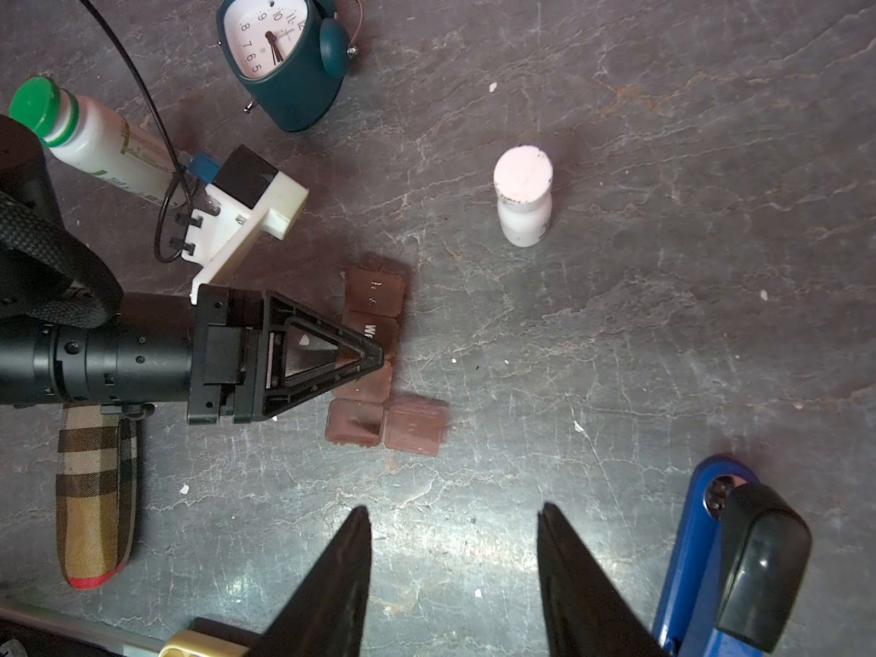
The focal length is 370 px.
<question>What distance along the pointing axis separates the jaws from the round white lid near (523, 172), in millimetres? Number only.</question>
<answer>151</answer>
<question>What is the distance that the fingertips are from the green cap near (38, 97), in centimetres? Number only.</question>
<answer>36.7</answer>
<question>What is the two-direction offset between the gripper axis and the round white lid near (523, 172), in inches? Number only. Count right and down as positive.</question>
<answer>1.7, -2.5</answer>
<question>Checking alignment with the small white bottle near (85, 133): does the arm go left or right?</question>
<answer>left</answer>
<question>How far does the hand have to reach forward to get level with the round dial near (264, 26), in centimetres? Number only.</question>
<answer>29.4</answer>
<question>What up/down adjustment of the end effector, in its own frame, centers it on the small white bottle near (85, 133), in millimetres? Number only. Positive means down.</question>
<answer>-80</answer>
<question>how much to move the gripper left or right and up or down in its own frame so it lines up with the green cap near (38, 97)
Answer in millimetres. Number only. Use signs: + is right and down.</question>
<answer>-273, -101</answer>
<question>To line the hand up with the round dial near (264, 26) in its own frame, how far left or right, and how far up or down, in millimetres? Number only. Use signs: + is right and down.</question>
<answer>-141, -150</answer>
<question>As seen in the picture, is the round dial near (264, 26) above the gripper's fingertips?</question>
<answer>yes</answer>
